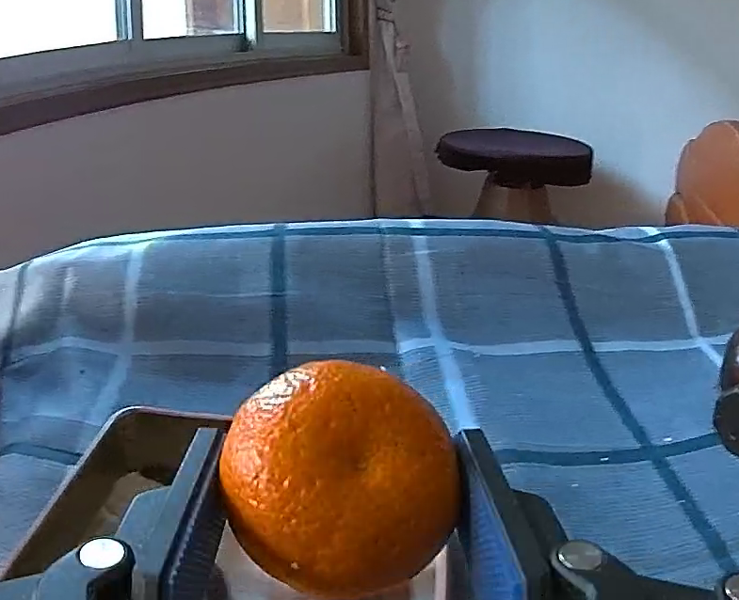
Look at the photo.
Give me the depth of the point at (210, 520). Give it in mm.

Somewhere near 95 millimeters.

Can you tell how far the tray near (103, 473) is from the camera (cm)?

Roughly 22.9 centimeters from the viewpoint.

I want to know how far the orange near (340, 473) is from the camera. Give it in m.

It's about 0.095 meters away.

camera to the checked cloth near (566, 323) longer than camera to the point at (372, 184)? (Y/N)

N.

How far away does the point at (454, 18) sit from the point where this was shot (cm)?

Roughly 240.1 centimeters from the viewpoint.

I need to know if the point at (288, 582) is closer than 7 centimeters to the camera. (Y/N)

N.

